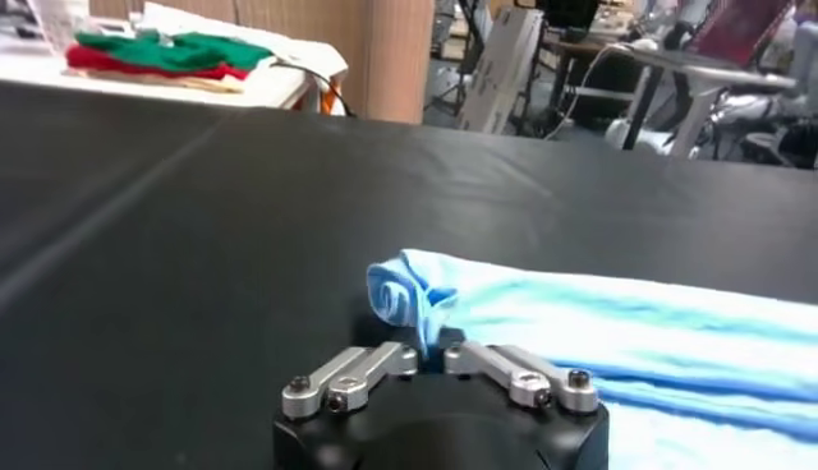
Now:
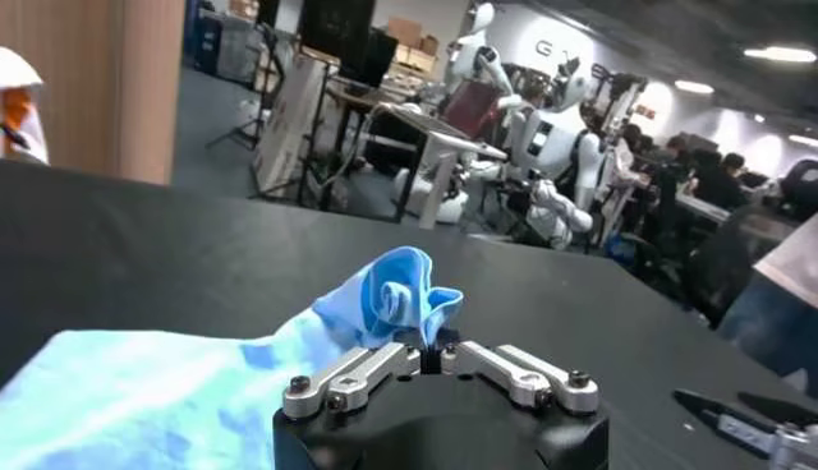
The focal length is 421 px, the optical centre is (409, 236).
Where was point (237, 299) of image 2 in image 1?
[676, 238]
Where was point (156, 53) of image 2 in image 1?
[407, 28]
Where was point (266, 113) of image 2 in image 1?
[466, 77]
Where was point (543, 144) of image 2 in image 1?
out of view
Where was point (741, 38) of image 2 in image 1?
out of view
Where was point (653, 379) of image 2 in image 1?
out of view
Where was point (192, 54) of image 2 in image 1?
hidden
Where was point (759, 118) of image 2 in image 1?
out of view
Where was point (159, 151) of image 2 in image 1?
[409, 120]
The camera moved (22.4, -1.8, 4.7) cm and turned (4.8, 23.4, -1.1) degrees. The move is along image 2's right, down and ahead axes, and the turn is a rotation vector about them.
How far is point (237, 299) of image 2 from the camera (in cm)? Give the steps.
Match in image 1: (676, 238)
Lens distortion: small
With the camera's turn undone = (676, 238) rotated by (-4.8, -23.4, 1.1) degrees = (476, 274)
Disparity in x = 476 - 237 = 239 px
Pixels from centre = 476 - 409 = 67 px
Depth = (focal length * move right - pixels from centre * move ahead) / disparity = (421 * 22.4 - 67 * 4.7) / 239 = (9430.4 - 314.9) / 239 = 9115.5 / 239 = 38.1 cm
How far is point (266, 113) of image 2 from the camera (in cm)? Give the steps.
Match in image 1: (466, 77)
Lens distortion: small
With the camera's turn undone = (466, 77) rotated by (-4.8, -23.4, 1.1) degrees = (294, 112)
Disparity in x = 294 - 266 = 28 px
Pixels from centre = 294 - 409 = -115 px
Depth = (focal length * move right - pixels from centre * move ahead) / disparity = (421 * 22.4 - (-115) * 4.7) / 28 = (9430.4 - (-540.5)) / 28 = 9970.9 / 28 = 356.1 cm
